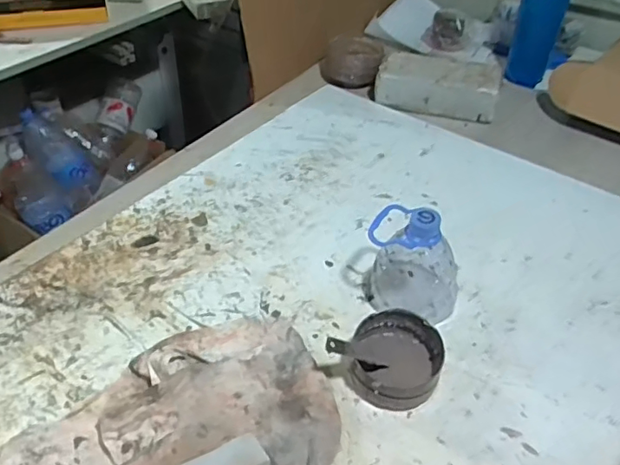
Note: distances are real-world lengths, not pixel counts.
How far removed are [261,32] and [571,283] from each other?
0.659m

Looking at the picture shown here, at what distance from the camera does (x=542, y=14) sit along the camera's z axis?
1.068m

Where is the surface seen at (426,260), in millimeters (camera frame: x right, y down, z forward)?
(139, 34, 694)

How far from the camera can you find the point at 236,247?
29.24 inches

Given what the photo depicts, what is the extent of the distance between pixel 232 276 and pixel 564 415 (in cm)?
38.9

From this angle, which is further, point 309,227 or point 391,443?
point 309,227

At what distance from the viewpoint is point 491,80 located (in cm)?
99.0

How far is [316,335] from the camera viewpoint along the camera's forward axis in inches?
25.16

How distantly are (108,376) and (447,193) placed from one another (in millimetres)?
500

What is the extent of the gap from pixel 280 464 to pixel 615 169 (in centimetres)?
80.3

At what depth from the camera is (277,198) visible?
824mm

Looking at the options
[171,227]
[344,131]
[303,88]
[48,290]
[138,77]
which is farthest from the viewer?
[138,77]

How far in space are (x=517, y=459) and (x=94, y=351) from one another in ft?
1.406

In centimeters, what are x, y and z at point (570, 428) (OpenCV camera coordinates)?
(25.0, 18.8, 55.7)

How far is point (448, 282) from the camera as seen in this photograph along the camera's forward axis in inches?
25.76

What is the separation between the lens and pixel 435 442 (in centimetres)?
54.3

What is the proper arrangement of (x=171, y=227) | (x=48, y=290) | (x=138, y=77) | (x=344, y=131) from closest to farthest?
(x=48, y=290), (x=171, y=227), (x=344, y=131), (x=138, y=77)

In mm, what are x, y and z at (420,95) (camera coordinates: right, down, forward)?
(191, -237, 1011)

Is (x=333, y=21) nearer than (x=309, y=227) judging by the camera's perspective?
No

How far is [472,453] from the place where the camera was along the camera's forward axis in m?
0.535

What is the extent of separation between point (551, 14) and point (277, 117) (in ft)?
1.760

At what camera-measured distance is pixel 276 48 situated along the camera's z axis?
3.489 ft

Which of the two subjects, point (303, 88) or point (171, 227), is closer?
point (171, 227)
